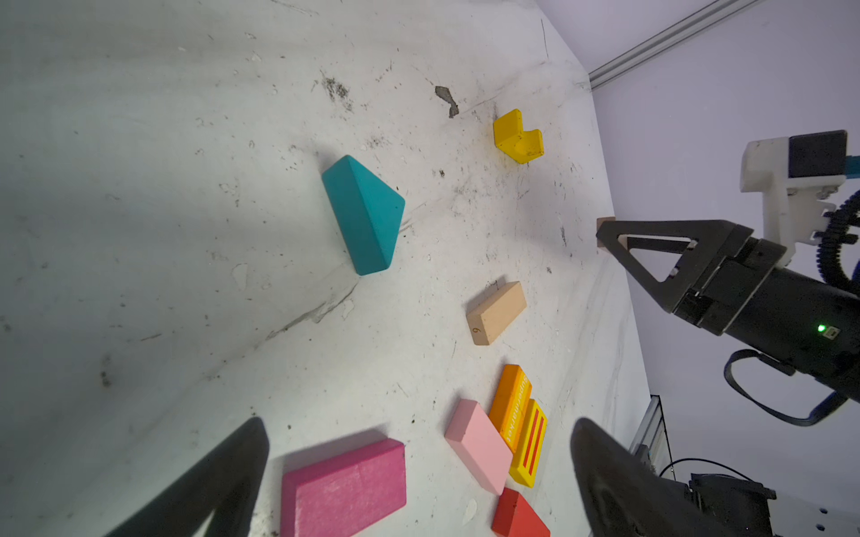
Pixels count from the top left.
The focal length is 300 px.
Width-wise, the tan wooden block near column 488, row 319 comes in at 3 centimeters.
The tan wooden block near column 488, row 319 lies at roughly 24 centimeters from the camera.
